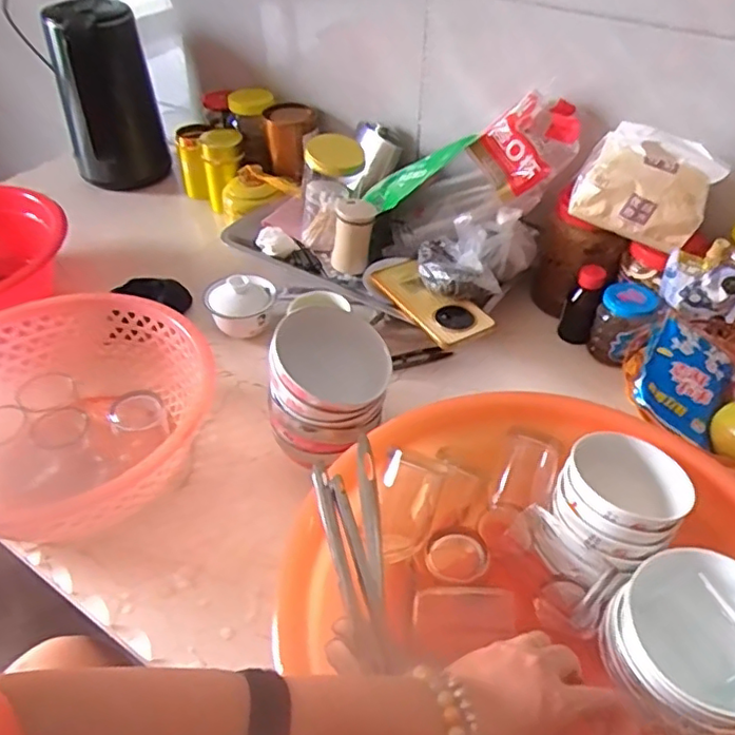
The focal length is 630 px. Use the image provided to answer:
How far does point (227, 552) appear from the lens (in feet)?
1.92

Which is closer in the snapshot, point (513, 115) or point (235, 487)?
point (235, 487)

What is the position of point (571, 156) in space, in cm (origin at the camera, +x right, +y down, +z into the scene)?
(24.7, -25.6, 76.3)

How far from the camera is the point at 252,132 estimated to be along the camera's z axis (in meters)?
1.03

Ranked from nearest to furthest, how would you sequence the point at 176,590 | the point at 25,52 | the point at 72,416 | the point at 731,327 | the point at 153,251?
the point at 176,590, the point at 72,416, the point at 731,327, the point at 153,251, the point at 25,52

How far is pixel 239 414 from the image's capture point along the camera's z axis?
721 mm

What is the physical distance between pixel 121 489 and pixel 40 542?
11.9 centimetres

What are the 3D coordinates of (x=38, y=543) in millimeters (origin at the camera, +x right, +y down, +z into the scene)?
(-303, 162, 585)

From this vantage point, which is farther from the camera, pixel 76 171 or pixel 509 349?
pixel 76 171

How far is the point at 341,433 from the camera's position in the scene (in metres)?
0.60

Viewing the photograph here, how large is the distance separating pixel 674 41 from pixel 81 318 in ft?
2.33

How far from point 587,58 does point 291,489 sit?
595mm

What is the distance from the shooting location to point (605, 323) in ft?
2.49

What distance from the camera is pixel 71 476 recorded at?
0.66m

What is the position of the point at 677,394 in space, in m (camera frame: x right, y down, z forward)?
(0.325, 0.029, 0.660)

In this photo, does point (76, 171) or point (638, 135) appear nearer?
point (638, 135)

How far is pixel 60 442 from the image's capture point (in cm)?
64.4

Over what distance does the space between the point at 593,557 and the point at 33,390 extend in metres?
0.56

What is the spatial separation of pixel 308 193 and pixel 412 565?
0.53m

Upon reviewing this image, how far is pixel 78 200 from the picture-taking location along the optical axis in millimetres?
1090

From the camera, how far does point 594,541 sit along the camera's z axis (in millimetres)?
481

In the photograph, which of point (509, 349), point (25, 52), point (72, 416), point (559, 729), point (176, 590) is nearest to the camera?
point (559, 729)

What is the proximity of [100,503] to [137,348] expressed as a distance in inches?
9.79
